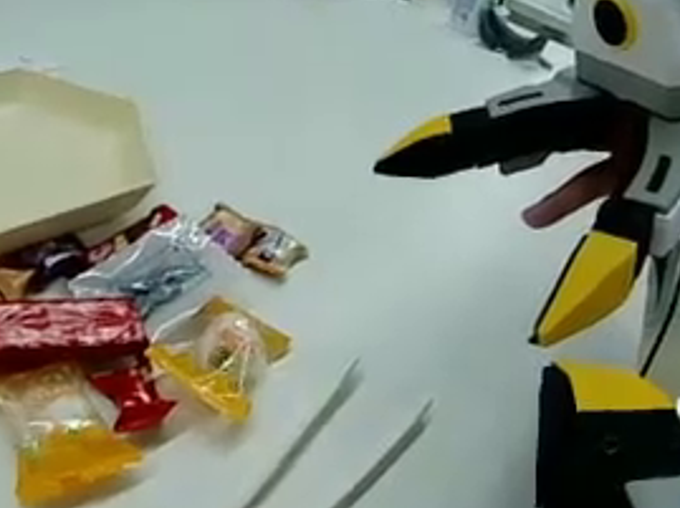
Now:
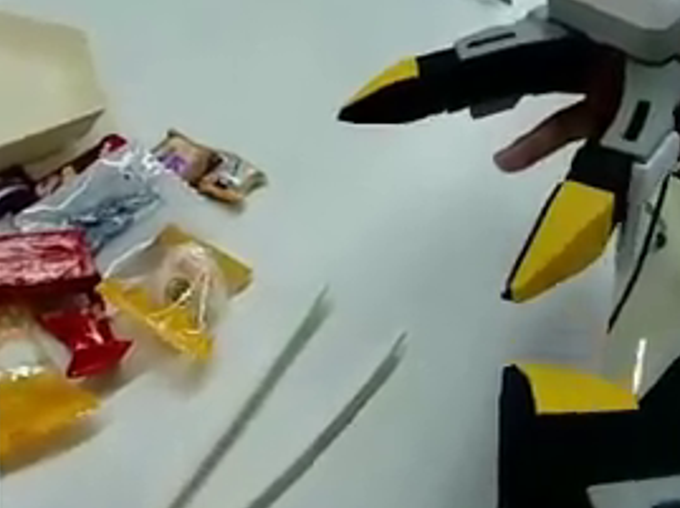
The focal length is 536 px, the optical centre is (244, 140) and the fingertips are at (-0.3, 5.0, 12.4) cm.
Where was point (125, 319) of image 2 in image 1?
[170, 381]
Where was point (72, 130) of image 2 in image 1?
[125, 200]
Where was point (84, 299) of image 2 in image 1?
[133, 361]
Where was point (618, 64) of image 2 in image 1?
[641, 121]
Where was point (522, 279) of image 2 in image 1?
[548, 324]
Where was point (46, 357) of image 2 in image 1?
[95, 413]
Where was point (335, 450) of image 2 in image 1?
[363, 505]
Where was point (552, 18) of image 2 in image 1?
[580, 79]
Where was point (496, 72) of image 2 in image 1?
[525, 128]
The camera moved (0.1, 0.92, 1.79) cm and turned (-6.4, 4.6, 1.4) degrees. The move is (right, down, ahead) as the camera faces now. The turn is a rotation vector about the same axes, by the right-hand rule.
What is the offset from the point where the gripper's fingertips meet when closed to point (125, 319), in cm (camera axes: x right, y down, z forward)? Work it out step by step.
Same point in image 1: (170, 381)
Lens distortion: too large to triangulate
Depth ≈ 20.5 cm
Right of the camera ≈ -4.8 cm
Down from the camera ≈ 7.3 cm
From the fingertips = (right, down, depth) - fingertips = (-4.8, 7.3, 20.5) - (-0.3, 5.0, 12.4) = (-4.5, 2.3, 8.1) cm
Between the fingers? no
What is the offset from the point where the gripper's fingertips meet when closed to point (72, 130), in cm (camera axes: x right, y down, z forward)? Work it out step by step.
Same point in image 1: (125, 200)
Lens distortion: too large to triangulate
Depth ≈ 28.8 cm
Right of the camera ≈ -9.6 cm
Down from the camera ≈ -0.6 cm
From the fingertips = (right, down, depth) - fingertips = (-9.6, -0.6, 28.8) - (-0.3, 5.0, 12.4) = (-9.3, -5.6, 16.4) cm
Between the fingers? no
